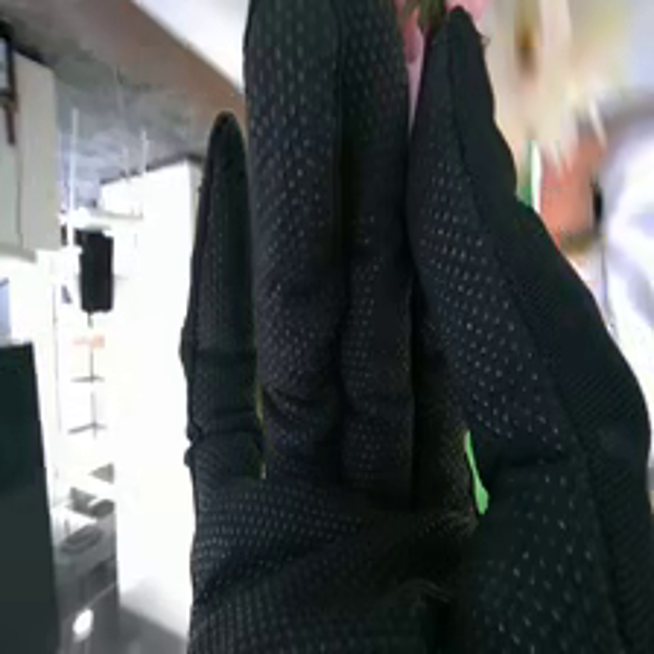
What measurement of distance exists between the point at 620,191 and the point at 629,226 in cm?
3.6

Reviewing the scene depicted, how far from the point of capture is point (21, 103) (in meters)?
1.846

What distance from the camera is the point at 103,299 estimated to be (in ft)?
8.549

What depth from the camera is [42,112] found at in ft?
6.435

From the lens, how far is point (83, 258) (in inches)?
96.55

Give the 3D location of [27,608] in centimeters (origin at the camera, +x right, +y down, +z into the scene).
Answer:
(-57.5, 30.4, 62.4)

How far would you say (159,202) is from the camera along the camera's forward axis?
3168 mm

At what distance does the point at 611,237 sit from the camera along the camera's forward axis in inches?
22.14

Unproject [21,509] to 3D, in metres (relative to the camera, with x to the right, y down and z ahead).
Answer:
(-0.592, 0.200, 0.629)

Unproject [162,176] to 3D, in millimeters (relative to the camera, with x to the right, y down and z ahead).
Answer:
(-1618, -800, 3154)

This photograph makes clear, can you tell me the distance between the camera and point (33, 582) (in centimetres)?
63.9

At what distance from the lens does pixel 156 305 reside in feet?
10.505

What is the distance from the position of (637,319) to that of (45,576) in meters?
1.125

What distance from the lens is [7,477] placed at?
1.998 feet

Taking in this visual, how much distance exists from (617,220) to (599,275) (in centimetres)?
5.7
